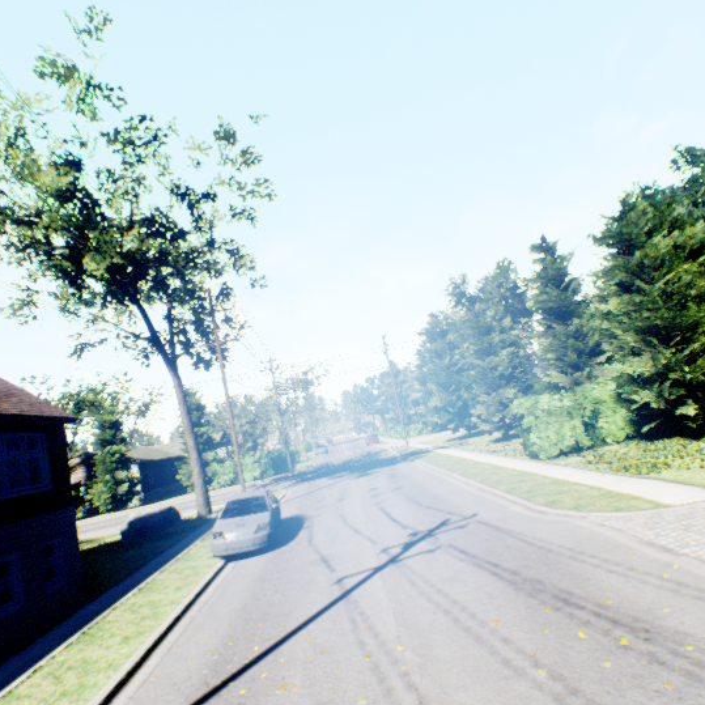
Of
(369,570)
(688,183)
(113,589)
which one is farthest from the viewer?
(688,183)

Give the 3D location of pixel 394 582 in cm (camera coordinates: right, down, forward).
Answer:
(84, 457, 800)

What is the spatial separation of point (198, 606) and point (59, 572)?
9.27 m

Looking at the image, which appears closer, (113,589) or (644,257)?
(113,589)

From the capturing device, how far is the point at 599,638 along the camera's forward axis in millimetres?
4792

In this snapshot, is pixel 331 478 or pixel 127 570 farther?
pixel 331 478

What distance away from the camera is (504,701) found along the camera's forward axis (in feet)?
13.6

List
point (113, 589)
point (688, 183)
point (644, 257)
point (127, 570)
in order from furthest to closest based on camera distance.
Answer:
point (688, 183) → point (644, 257) → point (127, 570) → point (113, 589)

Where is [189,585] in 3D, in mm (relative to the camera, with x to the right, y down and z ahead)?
(-4202, 6056, 10706)

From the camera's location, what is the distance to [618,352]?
101 ft

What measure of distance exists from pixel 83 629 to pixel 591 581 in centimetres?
1042

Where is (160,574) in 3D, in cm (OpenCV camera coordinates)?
(-573, 671, 1247)

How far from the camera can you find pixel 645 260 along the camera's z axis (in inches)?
627

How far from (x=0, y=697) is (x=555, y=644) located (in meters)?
8.70

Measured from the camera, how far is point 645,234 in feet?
55.4

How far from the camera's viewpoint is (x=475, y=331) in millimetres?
29626

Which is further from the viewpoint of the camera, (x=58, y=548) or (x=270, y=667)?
(x=58, y=548)

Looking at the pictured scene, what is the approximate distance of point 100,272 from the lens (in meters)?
21.1

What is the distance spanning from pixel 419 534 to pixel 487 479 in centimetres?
602

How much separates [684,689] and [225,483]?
42.0 metres

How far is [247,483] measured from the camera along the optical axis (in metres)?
40.6

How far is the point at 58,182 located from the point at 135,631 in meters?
19.6

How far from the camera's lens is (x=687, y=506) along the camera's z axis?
8.30 metres
